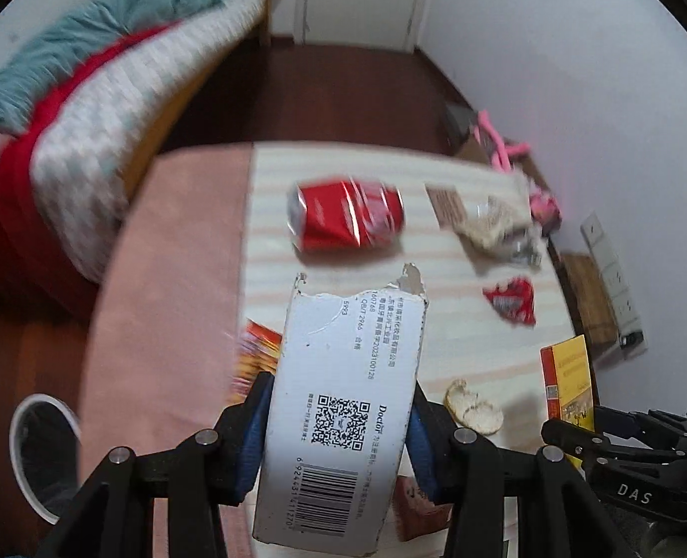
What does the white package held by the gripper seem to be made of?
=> Thin cardboard
Kindly provide the distance between the yellow box @ (569, 384) and point (508, 344). Roughly is fine.
=> ~11 cm
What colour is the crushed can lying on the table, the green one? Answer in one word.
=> Red
Figure out whether point (377, 163) or the crushed red can @ (347, 217) is nearer the camera.
=> the crushed red can @ (347, 217)
Please report the distance between the lens and the striped table @ (457, 339). Roughly is fine.
=> ~28 cm
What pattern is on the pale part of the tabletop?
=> Light stripes
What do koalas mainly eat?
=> Eucalyptus leaves
